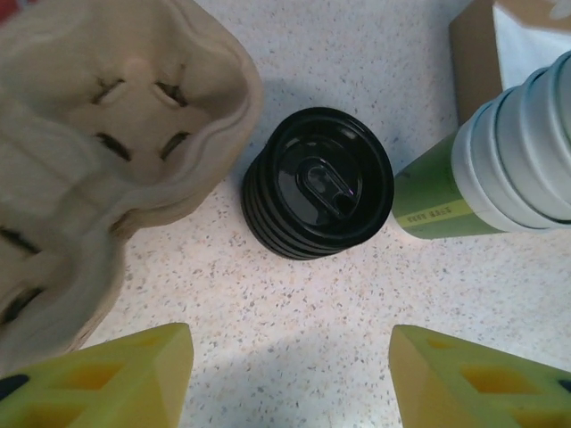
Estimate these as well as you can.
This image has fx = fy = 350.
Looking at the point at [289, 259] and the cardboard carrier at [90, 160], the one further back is the point at [289, 259].
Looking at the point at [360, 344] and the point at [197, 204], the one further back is the point at [360, 344].
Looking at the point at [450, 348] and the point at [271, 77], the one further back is the point at [271, 77].
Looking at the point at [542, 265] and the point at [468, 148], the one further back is the point at [542, 265].
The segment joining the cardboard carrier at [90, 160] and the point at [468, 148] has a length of 20.0 centimetres.
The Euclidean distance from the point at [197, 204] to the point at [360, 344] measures 17.5 centimetres.
